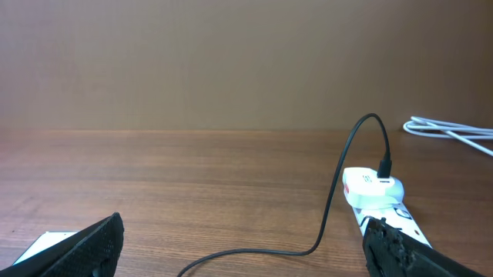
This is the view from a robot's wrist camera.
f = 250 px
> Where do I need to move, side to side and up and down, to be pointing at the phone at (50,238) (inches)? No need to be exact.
You'd go 10 in left and 8 in down.
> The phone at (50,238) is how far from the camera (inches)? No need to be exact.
13 in from the camera.
